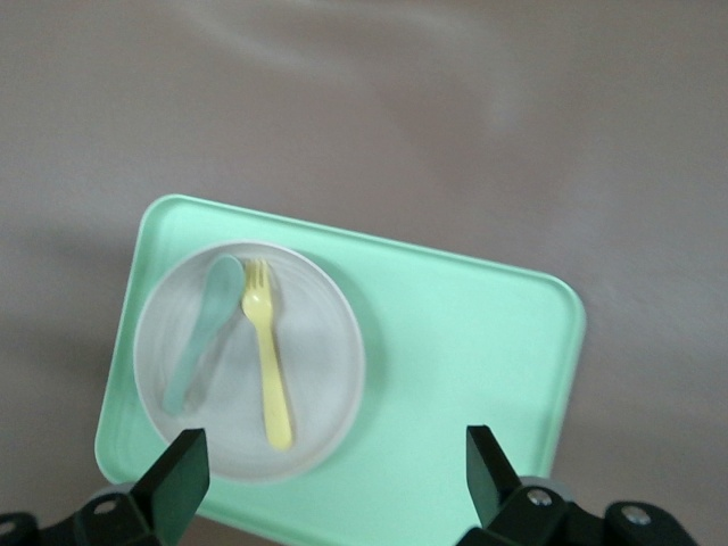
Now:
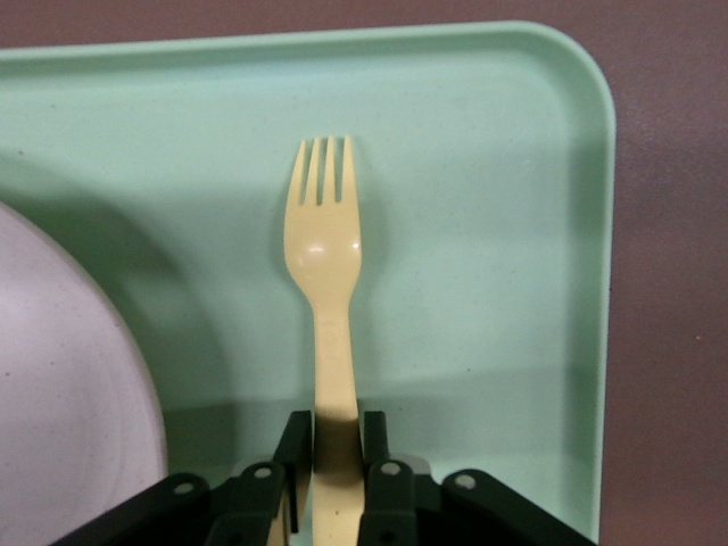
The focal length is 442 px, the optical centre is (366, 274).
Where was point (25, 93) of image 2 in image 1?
[350, 242]
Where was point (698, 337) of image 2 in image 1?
[611, 433]
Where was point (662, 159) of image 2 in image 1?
[607, 344]
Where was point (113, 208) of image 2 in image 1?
[366, 294]
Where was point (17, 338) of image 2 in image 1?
[307, 333]
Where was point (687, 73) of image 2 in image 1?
[625, 311]
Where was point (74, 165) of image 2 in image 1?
[357, 273]
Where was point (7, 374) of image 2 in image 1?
[297, 347]
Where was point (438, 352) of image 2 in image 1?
[483, 398]
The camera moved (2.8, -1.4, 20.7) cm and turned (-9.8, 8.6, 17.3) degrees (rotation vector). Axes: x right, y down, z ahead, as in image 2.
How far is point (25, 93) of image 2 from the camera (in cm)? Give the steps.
In image 1: (350, 242)
Lens distortion: small
Corrected for the turn = (350, 242) rotated by (9.8, -8.6, -17.3) degrees = (261, 181)
Disparity in x = 261 - 25 = 236 px
Pixels from centre = 261 - 366 = -105 px
Depth = (focal length · move right - pixels from centre · move ahead) / disparity = (442 · 2.8 - (-105) · 20.7) / 236 = (1237.6 - (-2173.5)) / 236 = 3411.1 / 236 = 14.5 cm
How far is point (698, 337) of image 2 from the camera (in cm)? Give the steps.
In image 1: (611, 433)
Lens distortion: small
Corrected for the turn = (611, 433) rotated by (9.8, -8.6, -17.3) degrees = (546, 283)
Disparity in x = 546 - 698 = -152 px
Pixels from centre = 546 - 366 = 180 px
Depth = (focal length · move right - pixels from centre · move ahead) / disparity = (442 · 2.8 - 180 · 20.7) / (-152) = (1237.6 - 3726) / (-152) = -2488.4 / (-152) = 16.4 cm
